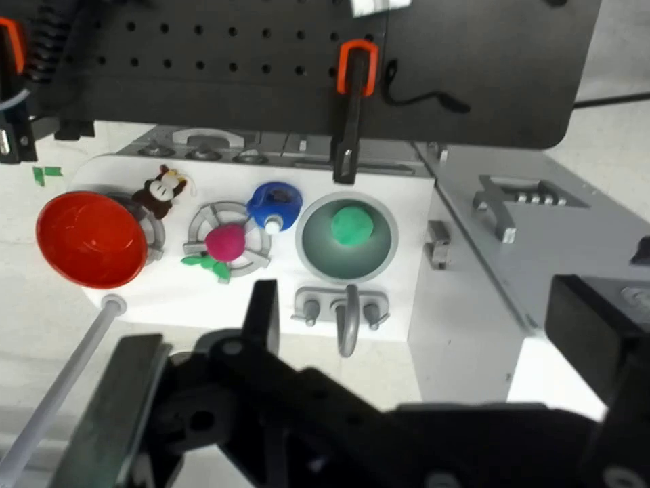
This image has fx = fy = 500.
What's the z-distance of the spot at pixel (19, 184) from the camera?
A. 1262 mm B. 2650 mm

A.

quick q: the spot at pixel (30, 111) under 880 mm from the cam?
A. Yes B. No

A.

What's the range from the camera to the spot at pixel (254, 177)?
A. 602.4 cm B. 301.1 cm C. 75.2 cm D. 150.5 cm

C.

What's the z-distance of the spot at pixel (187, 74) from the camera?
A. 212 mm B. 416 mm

B.

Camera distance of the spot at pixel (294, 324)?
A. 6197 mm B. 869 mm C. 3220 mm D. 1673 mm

B.

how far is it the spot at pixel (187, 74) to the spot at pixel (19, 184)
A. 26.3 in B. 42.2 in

B.

